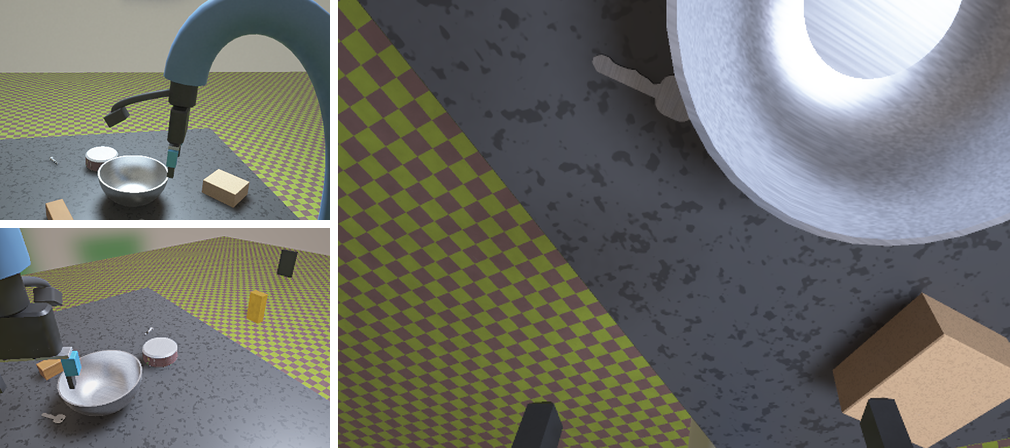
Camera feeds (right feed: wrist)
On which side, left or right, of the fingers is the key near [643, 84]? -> left
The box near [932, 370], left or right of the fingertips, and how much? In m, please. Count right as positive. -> 0.128
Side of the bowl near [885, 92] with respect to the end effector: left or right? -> right
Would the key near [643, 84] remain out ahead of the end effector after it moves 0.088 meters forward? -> yes
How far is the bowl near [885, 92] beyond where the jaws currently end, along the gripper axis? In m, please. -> 0.121
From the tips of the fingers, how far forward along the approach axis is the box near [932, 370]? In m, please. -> 0.082
